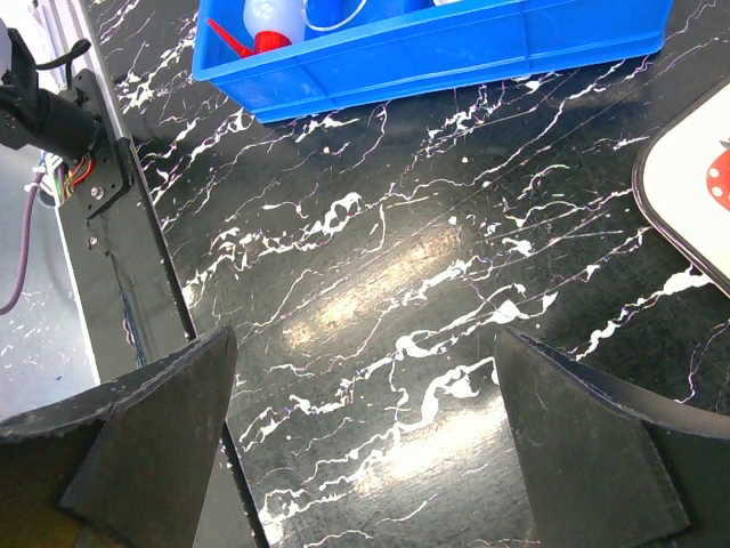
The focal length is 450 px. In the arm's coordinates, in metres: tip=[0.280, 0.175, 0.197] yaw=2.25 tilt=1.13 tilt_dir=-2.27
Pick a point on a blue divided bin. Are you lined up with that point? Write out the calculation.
Blue divided bin: pixel (429, 48)
Where the gripper would land if lowered straight down: (465, 359)
Offset right in the picture ~ -0.003 m
Offset up in the picture ~ 0.212 m
Picture right, in the arm's axes = (cos(yaw), sin(yaw)) = (cos(2.25), sin(2.25)) = (-0.628, 0.778)
Picture up, in the arm's axes = (-sin(yaw), cos(yaw)) = (-0.778, -0.628)
Move = offset right * picture right + offset up * picture up = -0.003 * (-0.628, 0.778) + 0.212 * (-0.778, -0.628) = (-0.163, -0.135) m
New position = tip + move = (0.280, 0.175) + (-0.163, -0.135) = (0.117, 0.040) m
Length of the move = sqrt((-0.163)**2 + (-0.135)**2) = 0.212 m
Lined up (within 0.02 m)? 0.212 >= 0.02, so no
